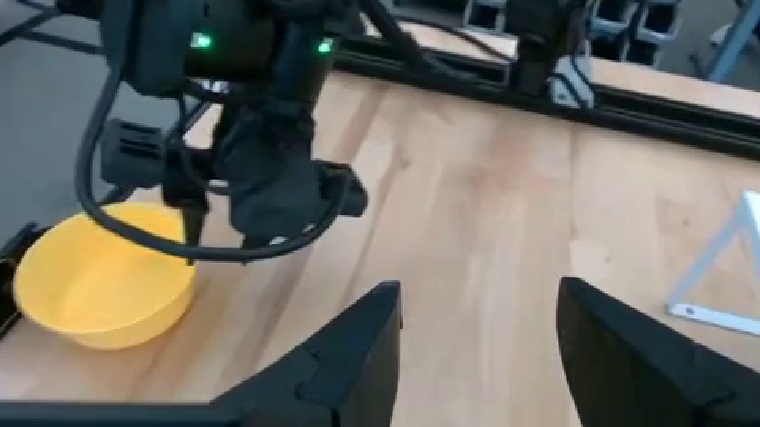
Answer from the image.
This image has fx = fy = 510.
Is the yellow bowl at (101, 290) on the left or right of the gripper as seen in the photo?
Left.
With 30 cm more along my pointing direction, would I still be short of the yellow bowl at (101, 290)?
No.
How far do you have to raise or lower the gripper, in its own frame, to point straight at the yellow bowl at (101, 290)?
14.1 cm down.
